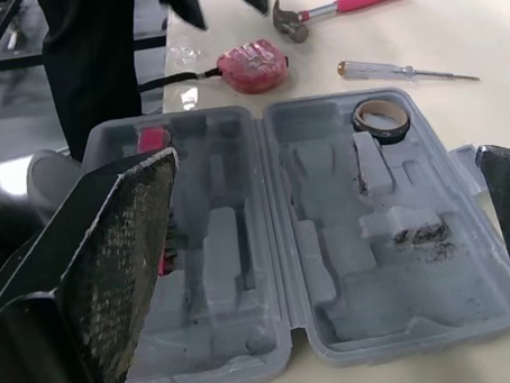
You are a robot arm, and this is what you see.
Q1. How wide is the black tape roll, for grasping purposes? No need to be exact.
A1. 44 mm

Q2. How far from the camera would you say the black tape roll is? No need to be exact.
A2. 343 mm

